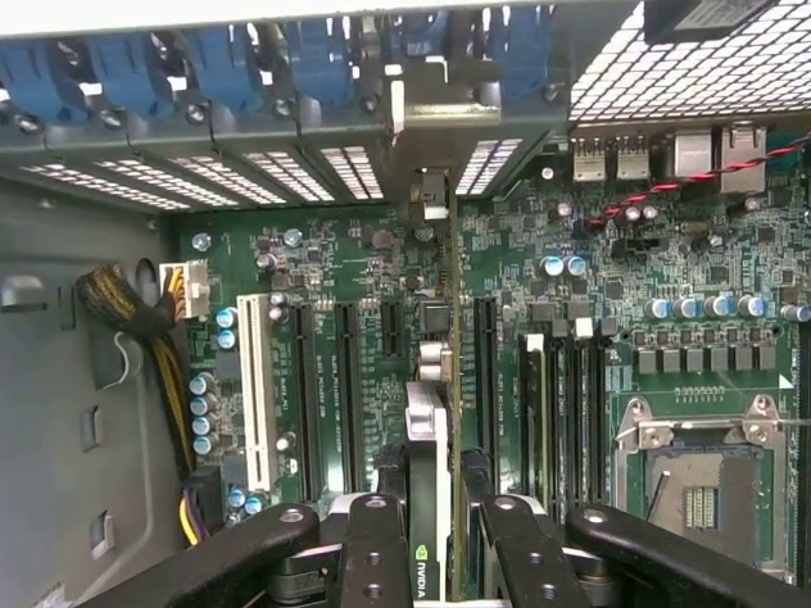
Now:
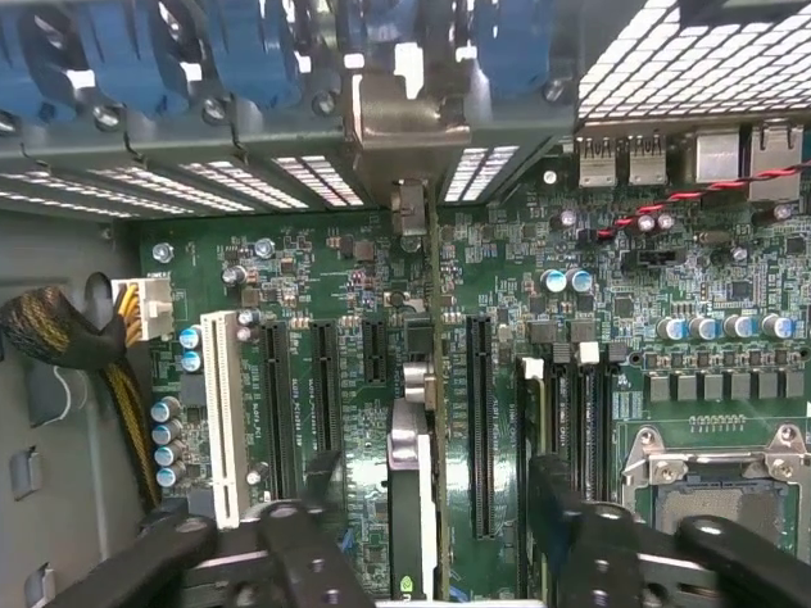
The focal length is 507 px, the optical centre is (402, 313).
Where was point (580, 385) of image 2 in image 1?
[576, 359]
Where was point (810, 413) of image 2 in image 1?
[782, 384]
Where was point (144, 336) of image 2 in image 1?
[187, 314]
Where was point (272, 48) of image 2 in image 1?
[336, 59]
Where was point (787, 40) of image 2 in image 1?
[738, 54]
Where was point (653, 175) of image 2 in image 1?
[638, 171]
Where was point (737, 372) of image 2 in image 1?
[716, 347]
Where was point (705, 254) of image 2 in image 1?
[686, 242]
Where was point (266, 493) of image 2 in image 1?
[292, 461]
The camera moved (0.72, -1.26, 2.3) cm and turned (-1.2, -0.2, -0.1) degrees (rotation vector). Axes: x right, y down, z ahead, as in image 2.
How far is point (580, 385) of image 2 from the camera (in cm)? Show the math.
In image 1: (576, 359)
Lens distortion: small
Corrected for the turn = (576, 359) rotated by (1.2, 0.2, 0.1) degrees = (578, 349)
Disparity in y = 349 - 385 = -36 px
Pixels from centre = 349 - 313 = 36 px
Depth = (focal length * move down - pixels from centre * move ahead) / disparity = (507 * (-1.26) - 36 * 2.3) / (-36) = (-638.82 - 82.8) / (-36) = -721.62 / (-36) = 20.0 cm
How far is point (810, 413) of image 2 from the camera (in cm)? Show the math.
In image 1: (782, 384)
Lens distortion: small
Corrected for the turn = (782, 384) rotated by (1.2, 0.2, 0.1) degrees = (784, 374)
Disparity in y = 374 - 413 = -39 px
Pixels from centre = 374 - 313 = 61 px
Depth = (focal length * move down - pixels from centre * move ahead) / disparity = (507 * (-1.26) - 61 * 2.3) / (-39) = (-638.82 - 140.3) / (-39) = -779.12 / (-39) = 20.0 cm
